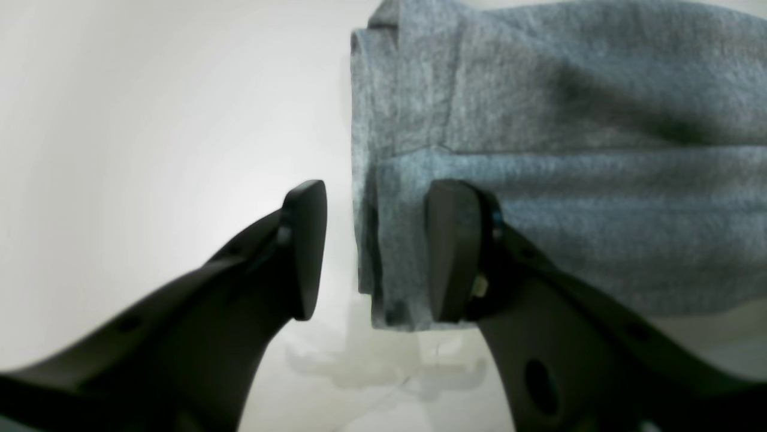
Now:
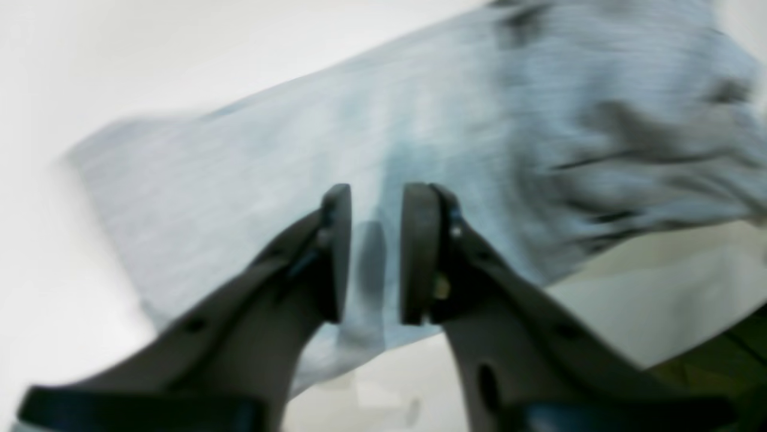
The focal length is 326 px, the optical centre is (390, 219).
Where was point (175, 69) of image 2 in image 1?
out of view
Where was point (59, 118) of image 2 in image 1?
out of view
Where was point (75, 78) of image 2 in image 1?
out of view
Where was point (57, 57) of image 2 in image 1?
out of view
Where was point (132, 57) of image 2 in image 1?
out of view
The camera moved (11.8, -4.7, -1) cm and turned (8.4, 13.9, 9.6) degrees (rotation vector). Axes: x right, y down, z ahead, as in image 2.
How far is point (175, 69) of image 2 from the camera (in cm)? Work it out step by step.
In image 1: out of view, so can't triangulate
Estimated depth ≈ 17.9 cm
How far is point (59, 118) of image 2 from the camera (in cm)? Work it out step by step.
In image 1: out of view, so can't triangulate
Estimated depth ≈ 17.0 cm
